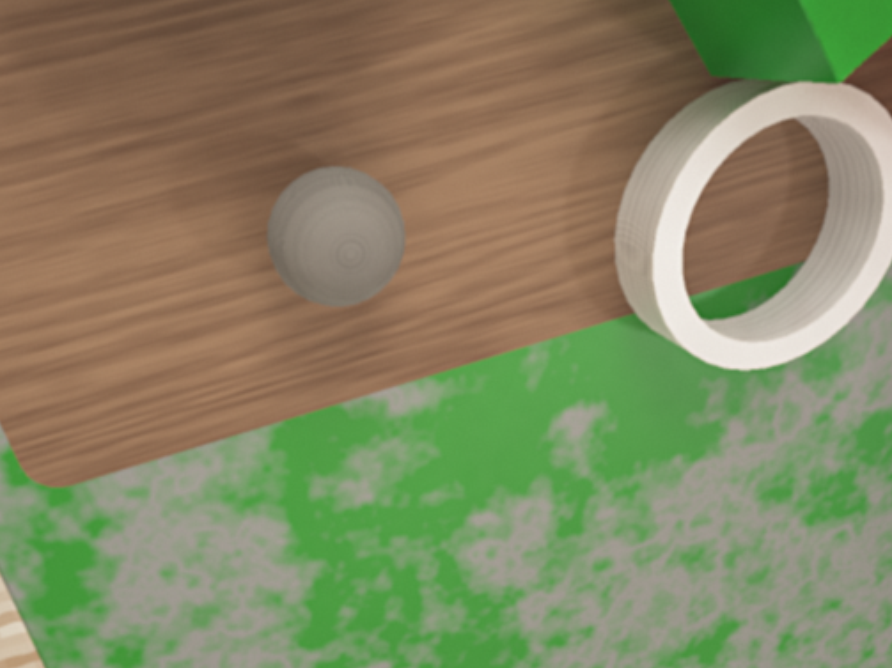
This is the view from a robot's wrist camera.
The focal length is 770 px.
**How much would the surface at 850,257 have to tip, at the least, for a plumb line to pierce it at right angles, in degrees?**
90 degrees

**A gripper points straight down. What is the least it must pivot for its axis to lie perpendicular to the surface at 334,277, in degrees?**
24 degrees

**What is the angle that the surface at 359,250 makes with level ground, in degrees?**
7 degrees

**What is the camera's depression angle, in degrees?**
62 degrees

